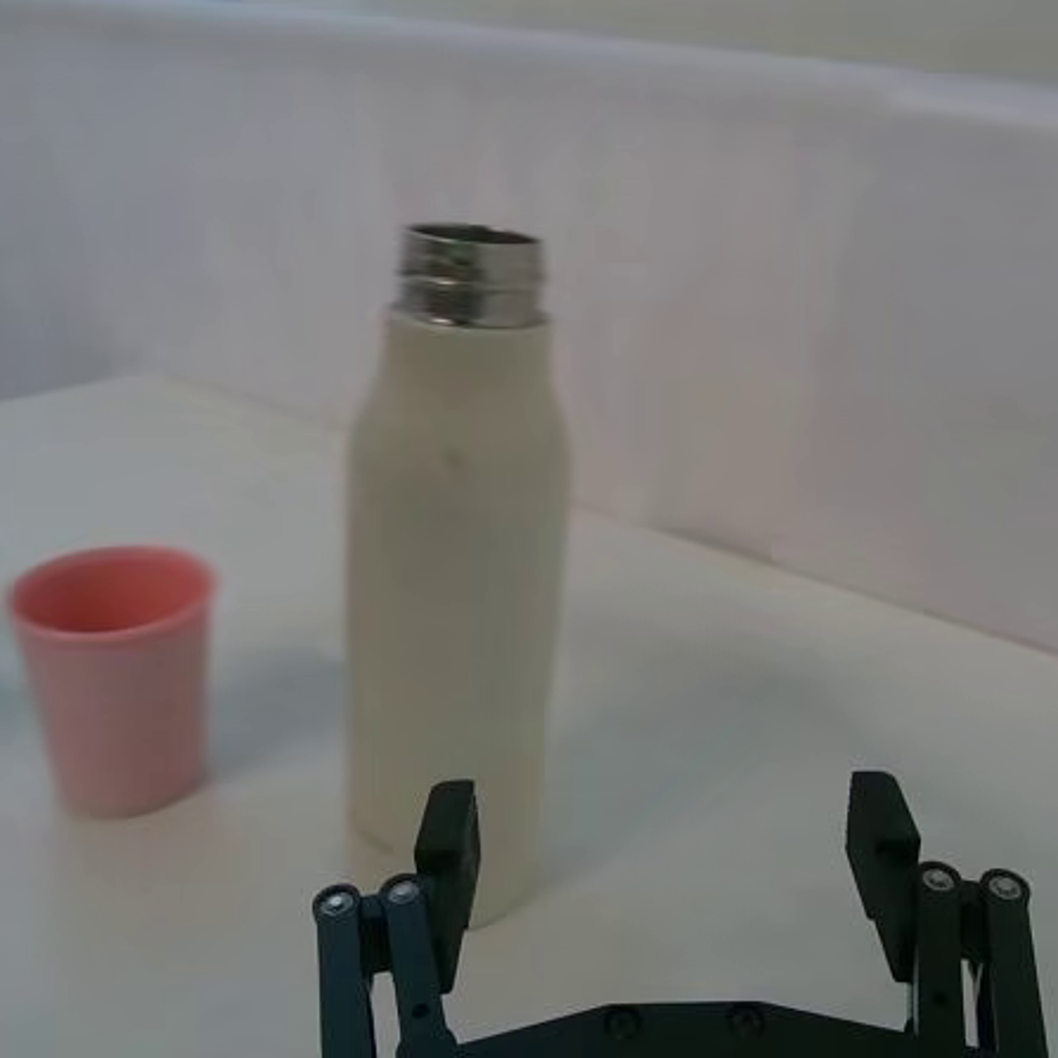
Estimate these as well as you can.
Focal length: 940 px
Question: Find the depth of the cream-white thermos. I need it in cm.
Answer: 25.9

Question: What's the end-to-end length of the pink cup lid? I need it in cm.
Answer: 10.0

